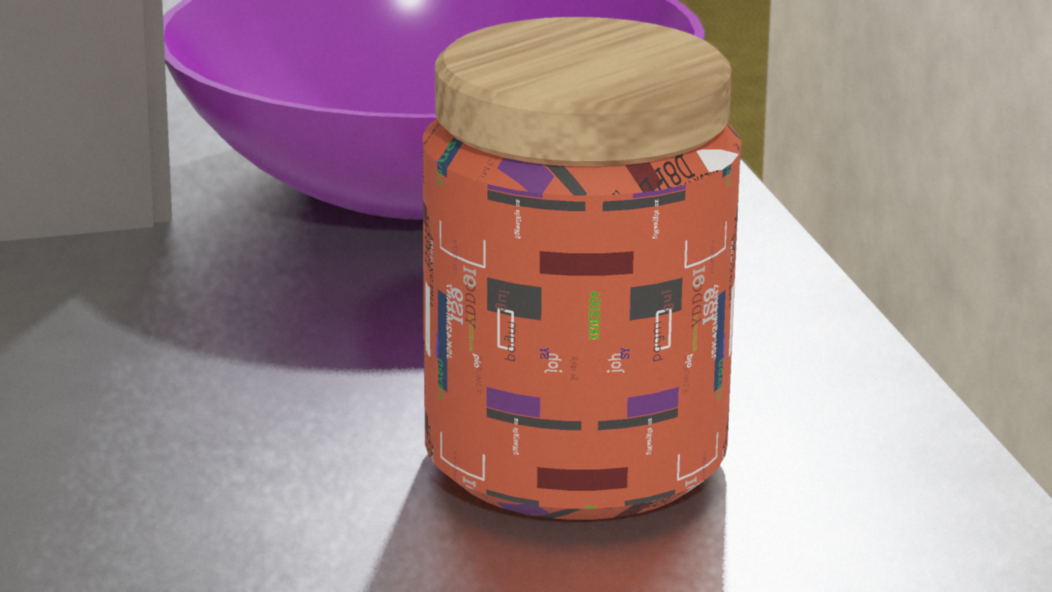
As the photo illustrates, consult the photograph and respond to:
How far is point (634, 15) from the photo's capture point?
86.4cm

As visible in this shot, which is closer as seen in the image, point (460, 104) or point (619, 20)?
point (460, 104)

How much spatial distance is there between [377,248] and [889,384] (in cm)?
16.7

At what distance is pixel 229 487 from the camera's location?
0.638 metres

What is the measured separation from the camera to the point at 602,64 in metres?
0.609

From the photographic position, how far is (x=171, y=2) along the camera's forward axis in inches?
39.89

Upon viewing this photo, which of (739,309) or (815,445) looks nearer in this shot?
(815,445)

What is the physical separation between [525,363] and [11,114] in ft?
0.765

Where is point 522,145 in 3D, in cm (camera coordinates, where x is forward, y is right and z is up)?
(58.8, -0.1, 3.3)

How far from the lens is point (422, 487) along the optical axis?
0.639m

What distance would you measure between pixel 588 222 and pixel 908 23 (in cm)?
81.9

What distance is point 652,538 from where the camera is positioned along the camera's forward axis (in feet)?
2.023

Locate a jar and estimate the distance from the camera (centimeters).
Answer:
(579, 265), 59.3 centimeters

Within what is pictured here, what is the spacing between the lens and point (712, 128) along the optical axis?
60.1cm

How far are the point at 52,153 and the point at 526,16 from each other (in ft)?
0.607

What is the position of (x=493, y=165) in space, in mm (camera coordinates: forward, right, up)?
(595, -7, 29)

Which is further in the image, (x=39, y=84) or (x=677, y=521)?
(x=39, y=84)

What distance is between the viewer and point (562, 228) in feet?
1.936
